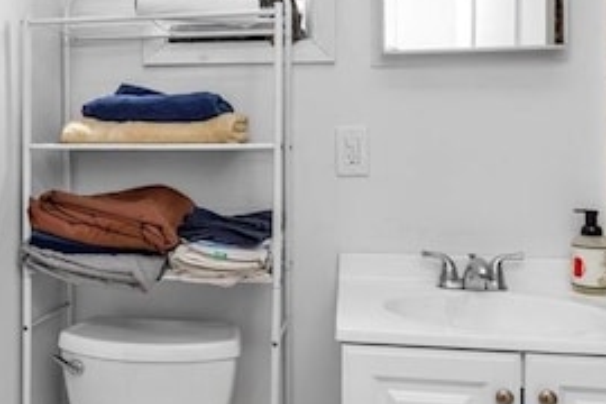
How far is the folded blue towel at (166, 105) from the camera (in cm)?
148.2
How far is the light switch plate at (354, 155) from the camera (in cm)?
164.2
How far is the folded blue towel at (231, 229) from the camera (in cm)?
148.2
